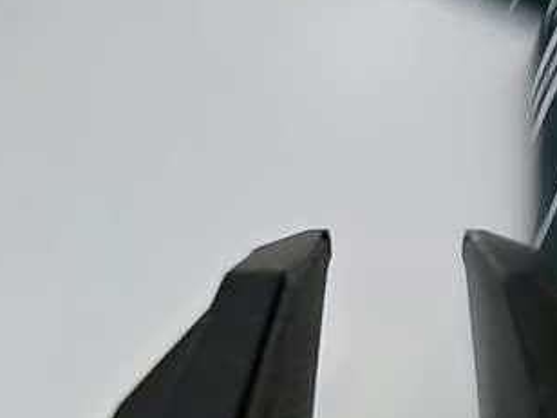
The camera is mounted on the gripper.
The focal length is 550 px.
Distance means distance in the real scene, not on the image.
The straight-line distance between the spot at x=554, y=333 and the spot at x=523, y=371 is 0.6cm.
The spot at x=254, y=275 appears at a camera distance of 7.4cm.
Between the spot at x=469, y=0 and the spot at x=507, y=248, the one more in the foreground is the spot at x=507, y=248.
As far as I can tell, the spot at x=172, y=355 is 6.7cm from the camera.
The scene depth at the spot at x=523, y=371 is 5.9cm.
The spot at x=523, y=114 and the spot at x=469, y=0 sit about 5.8cm from each other.
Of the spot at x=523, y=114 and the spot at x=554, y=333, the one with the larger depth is the spot at x=523, y=114.
